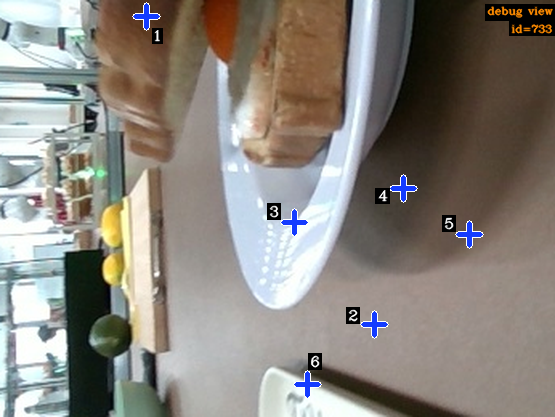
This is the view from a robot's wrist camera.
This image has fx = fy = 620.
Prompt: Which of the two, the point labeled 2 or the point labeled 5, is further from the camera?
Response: The point labeled 2.

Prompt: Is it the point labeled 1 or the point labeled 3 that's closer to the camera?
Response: The point labeled 1.

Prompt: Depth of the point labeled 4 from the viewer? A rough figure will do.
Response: 0.22 m.

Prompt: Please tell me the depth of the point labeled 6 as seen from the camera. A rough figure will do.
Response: 0.28 m.

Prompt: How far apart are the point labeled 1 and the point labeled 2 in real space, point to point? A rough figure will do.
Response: 0.14 m.

